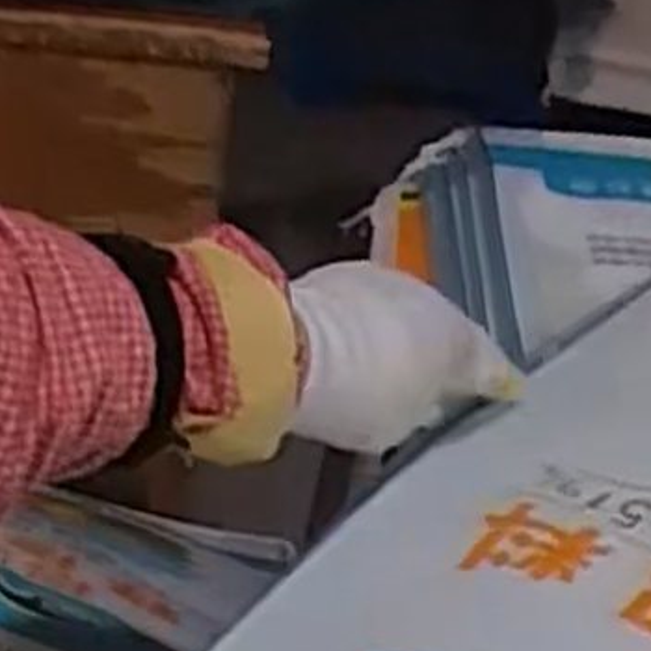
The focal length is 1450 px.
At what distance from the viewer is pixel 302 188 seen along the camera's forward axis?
4.122 feet

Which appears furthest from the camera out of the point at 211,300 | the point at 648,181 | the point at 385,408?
the point at 648,181

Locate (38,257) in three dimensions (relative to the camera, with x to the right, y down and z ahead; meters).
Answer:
(-0.082, -0.020, 0.409)

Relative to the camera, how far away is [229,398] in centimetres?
44.8

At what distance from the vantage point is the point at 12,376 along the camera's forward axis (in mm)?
385

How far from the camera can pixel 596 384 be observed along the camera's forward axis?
0.687 metres

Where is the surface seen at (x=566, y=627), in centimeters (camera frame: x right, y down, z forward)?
(7.9, 9.9, 48.0)

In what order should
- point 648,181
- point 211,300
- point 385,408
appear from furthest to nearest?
1. point 648,181
2. point 385,408
3. point 211,300

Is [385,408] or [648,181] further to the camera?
[648,181]

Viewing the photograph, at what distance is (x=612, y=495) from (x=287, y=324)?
16.7 cm

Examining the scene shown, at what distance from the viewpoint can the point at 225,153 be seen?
1245 millimetres

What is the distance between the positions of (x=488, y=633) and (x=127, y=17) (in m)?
0.810

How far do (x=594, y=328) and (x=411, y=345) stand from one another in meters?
0.209

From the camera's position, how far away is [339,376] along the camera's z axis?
21.10 inches

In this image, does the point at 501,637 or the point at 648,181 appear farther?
the point at 648,181

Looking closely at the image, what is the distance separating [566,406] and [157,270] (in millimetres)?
264

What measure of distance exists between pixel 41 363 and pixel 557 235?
0.578m

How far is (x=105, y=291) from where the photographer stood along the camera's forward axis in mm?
420

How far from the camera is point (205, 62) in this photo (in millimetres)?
1190

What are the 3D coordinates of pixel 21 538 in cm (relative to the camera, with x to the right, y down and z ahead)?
(-17.3, 12.1, 81.0)

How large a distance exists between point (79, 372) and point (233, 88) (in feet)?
2.711

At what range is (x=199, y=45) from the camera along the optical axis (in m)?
1.181

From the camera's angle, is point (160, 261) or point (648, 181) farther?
point (648, 181)
